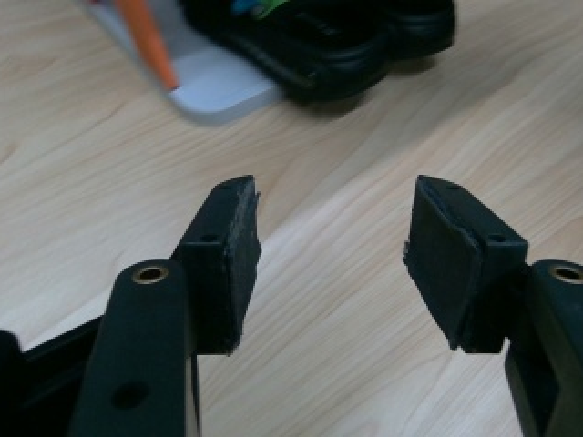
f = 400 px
I need the actual distance from the orange leg at (x=144, y=37) to the shoes at (x=332, y=46), not the on-screen one. Measure in mm. No need to be exact. Digits only. 108
How far is the orange leg at (x=144, y=37) from me, looking through this camera? Measure in mm. No need to be exact. Digits only. 230
Is point (x=46, y=126) nearer to the point the photo was taken from than point (x=434, y=277)? Answer yes or no. no
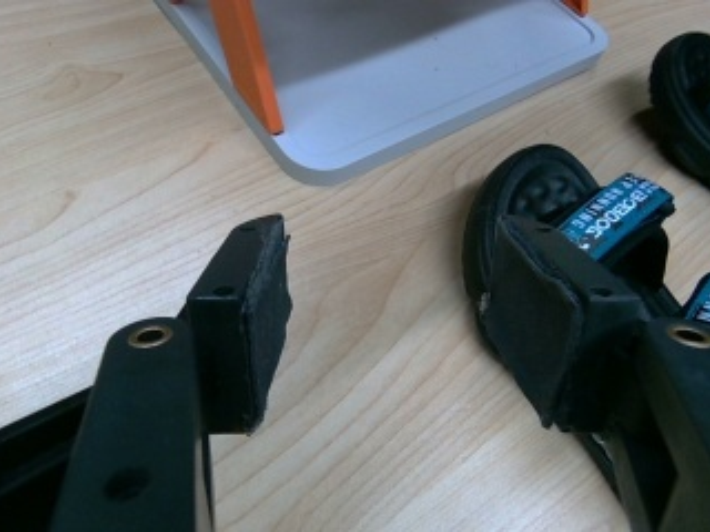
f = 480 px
I need the actual distance from point (x=29, y=377) to point (x=180, y=74), not the on-screen one. Measure in mm. No need to be exact. Digits only. 165
How far is point (x=635, y=499) from me, looking through this camera? Measure in mm. No need to be exact. Digits only. 66
Is point (x=506, y=344) nearer to the point the photo was taken from than the sandal at (x=595, y=211)? Answer yes or no. yes
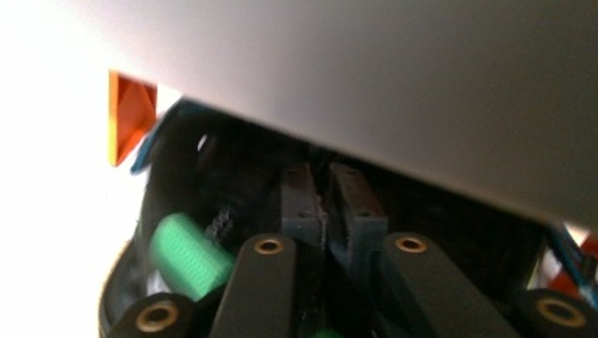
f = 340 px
I need the actual distance from point (x=47, y=302) to point (x=8, y=111), not the on-screen one. Measure in mm. No need to be exact. Digits only. 152
How far is point (x=44, y=281) from me, looking through this camera? Measure in mm. No need to be exact. Digits only. 176
Is point (x=0, y=158) nearer to the point the photo was taken from than point (x=47, y=302)? Answer yes or no. no
